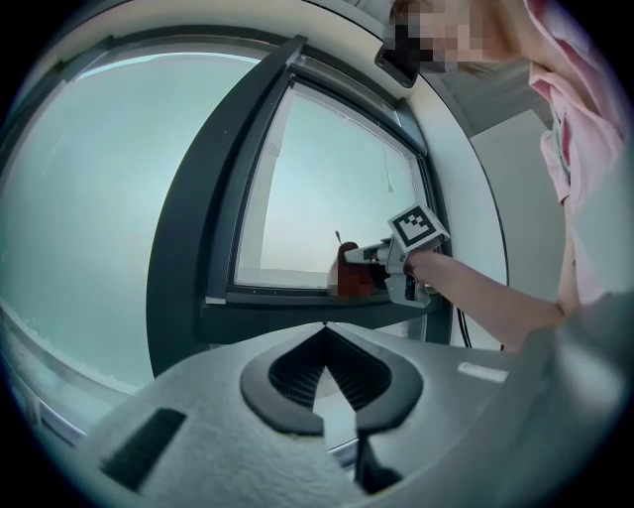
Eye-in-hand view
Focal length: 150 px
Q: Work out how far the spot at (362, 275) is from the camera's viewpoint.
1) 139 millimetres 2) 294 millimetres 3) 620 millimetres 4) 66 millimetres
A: 2)
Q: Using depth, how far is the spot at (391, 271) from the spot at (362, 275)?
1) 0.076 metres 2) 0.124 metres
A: 1)
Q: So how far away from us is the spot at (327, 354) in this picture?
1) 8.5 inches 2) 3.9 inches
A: 2)
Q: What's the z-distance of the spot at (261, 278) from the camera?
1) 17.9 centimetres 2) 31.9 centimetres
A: 2)
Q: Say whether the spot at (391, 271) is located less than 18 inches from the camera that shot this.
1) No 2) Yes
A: 2)
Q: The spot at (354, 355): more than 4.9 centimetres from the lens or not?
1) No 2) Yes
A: 2)
